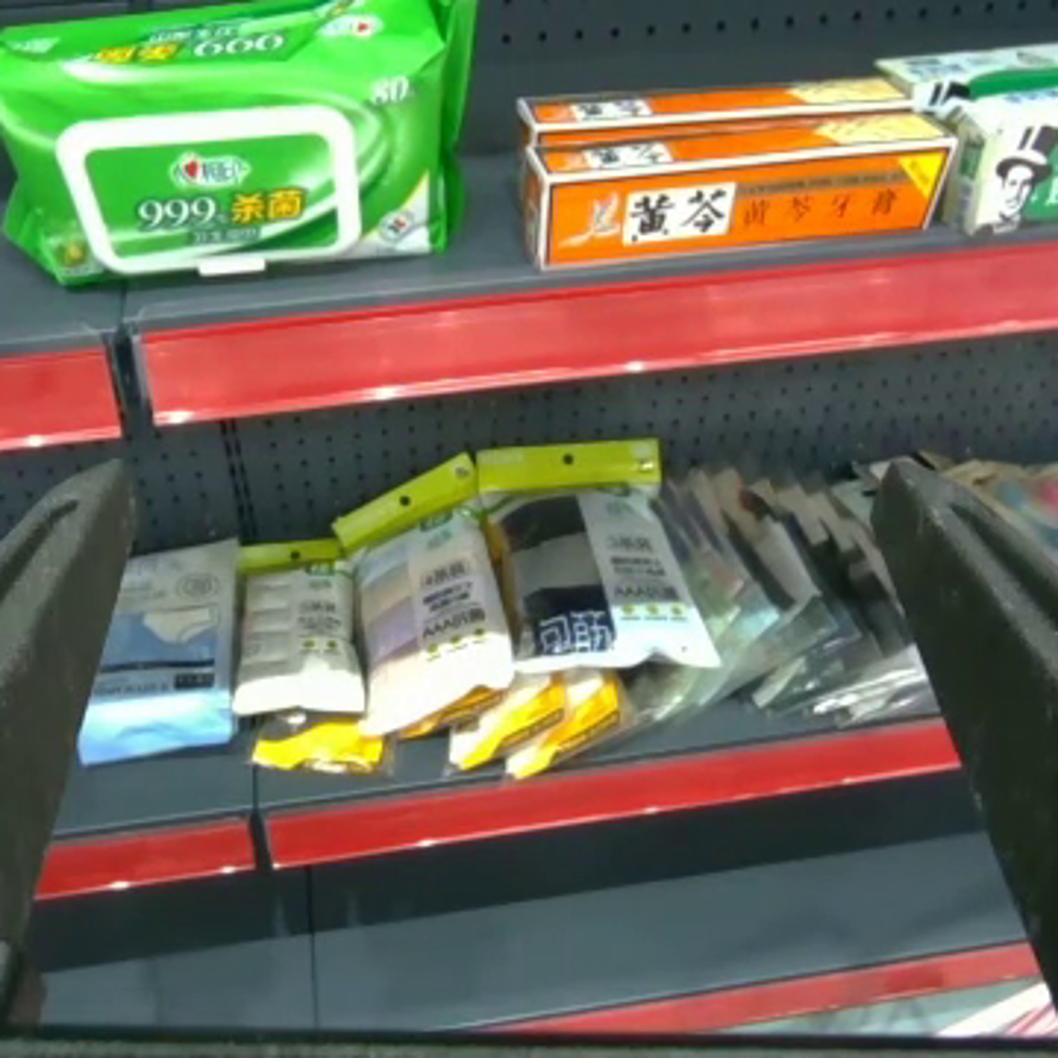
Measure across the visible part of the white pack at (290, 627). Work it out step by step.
True size ~ 8.6 cm
Edges: (243, 629), (351, 626)
Size in the image = sqrt((351 - 243)**2 + (629 - 626)**2) = 108 px
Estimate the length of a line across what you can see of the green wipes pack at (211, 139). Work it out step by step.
True size ~ 18.2 cm
Edges: (11, 158), (459, 117)
Size in the image = sqrt((459 - 11)**2 + (158 - 117)**2) = 450 px
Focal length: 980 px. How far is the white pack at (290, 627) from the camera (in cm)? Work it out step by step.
Depth = focal length * true size / size in the image = 980 * 8.6 / 108 = 78.0 cm
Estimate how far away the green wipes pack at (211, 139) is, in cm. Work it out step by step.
Depth = focal length * true size / size in the image = 980 * 18.2 / 450 = 39.6 cm
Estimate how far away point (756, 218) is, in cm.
43.3
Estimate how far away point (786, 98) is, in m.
0.459
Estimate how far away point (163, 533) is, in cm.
84.3
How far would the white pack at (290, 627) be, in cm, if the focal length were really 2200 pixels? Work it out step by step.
Depth = focal length * true size / size in the image = 2200 * 8.6 / 108 = 175.2 cm
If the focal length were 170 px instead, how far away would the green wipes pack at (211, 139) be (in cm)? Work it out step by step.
Depth = focal length * true size / size in the image = 170 * 18.2 / 450 = 6.9 cm
